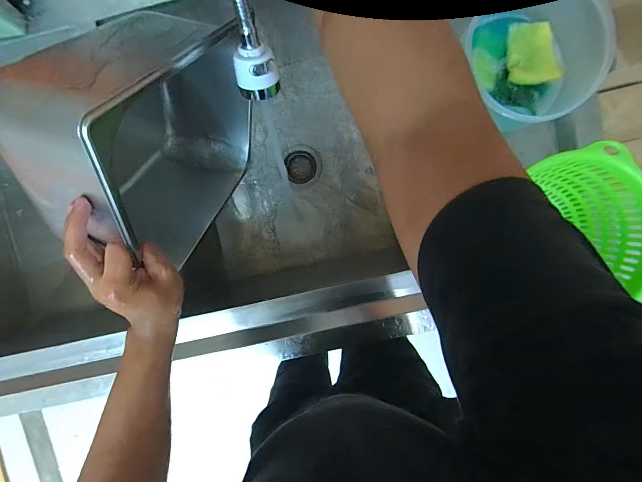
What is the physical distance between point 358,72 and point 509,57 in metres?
0.328

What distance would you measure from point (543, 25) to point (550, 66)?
2.08 inches

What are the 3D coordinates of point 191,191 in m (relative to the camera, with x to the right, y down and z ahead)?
(-0.284, -0.108, 0.700)

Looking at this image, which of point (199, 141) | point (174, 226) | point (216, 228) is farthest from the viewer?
point (216, 228)

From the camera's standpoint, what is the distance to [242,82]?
371 mm

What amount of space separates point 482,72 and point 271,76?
297 millimetres

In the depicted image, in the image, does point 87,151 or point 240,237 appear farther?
point 240,237

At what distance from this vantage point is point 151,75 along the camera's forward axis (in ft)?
0.894

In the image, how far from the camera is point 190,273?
30.09 inches

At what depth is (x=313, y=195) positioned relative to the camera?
827 mm

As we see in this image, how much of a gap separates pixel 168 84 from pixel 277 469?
1.807 ft

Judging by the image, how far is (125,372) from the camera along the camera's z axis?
34.3 cm

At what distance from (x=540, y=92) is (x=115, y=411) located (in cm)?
65.8

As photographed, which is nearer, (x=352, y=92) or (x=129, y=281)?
(x=352, y=92)

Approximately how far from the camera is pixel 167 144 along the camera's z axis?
1.871 ft

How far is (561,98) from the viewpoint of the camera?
1.444 feet

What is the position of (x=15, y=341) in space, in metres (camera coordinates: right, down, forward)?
(-0.681, 0.223, 0.713)

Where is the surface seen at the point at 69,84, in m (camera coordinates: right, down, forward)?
(-0.210, -0.130, 0.267)

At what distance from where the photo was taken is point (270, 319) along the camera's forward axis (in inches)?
21.59

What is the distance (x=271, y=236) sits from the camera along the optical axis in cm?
83.3

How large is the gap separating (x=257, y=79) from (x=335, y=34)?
0.137 meters

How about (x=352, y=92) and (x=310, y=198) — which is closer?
(x=352, y=92)

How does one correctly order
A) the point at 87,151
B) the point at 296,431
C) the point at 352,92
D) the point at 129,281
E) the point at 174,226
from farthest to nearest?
1. the point at 174,226
2. the point at 296,431
3. the point at 129,281
4. the point at 352,92
5. the point at 87,151
